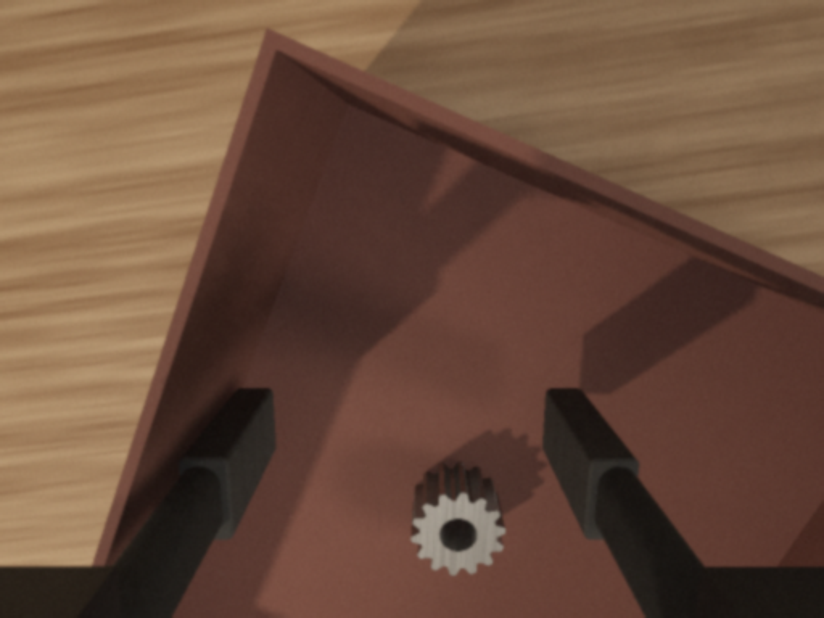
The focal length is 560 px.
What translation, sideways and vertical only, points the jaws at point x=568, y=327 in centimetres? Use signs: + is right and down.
[+5, -2]
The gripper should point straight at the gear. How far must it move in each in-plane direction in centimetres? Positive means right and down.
[+1, +4]
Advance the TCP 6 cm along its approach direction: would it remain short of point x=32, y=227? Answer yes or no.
No
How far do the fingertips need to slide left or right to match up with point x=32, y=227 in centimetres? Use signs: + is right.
-11
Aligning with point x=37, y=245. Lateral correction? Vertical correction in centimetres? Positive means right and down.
[-11, -4]
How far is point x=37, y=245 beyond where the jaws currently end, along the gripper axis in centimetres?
2
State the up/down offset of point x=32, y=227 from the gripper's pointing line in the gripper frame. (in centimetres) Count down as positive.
-5
